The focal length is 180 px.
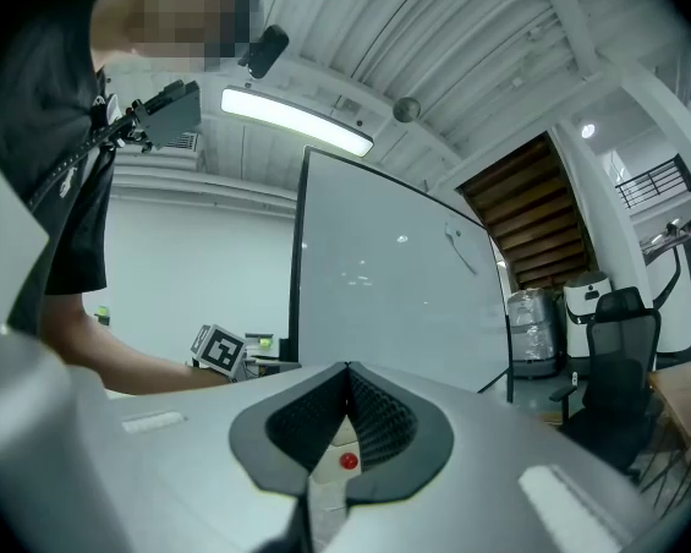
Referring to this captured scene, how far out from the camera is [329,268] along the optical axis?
0.443 meters

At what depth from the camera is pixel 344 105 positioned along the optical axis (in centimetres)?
121.3

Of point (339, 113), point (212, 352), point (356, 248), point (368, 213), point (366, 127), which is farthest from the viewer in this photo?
point (366, 127)

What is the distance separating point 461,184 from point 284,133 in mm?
2012

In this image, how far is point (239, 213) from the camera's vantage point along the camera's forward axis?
2056 mm

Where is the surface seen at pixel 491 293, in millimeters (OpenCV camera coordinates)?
(763, 90, 820)

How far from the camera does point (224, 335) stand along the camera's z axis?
0.253 metres

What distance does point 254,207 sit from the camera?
210.5cm

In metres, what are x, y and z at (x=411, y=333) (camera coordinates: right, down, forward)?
(0.190, 0.165, 0.506)

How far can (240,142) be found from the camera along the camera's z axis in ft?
4.810

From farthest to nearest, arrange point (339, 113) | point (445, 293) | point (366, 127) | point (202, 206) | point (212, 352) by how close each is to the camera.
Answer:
1. point (202, 206)
2. point (366, 127)
3. point (339, 113)
4. point (445, 293)
5. point (212, 352)

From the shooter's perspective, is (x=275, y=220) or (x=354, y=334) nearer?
(x=354, y=334)

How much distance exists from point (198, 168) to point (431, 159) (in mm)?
2531

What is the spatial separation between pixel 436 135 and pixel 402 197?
1.343 metres

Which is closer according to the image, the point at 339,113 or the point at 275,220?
the point at 339,113

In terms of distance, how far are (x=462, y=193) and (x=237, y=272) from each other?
9.269 feet

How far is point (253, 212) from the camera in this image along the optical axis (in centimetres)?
209.5

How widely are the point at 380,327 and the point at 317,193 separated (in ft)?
1.313

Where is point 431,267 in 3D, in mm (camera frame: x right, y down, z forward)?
(305, -32, 623)

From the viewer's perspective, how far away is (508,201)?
68.37 inches

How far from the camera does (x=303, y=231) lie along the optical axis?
436mm

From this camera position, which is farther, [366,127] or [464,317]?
[366,127]

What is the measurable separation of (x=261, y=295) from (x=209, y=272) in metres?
0.631
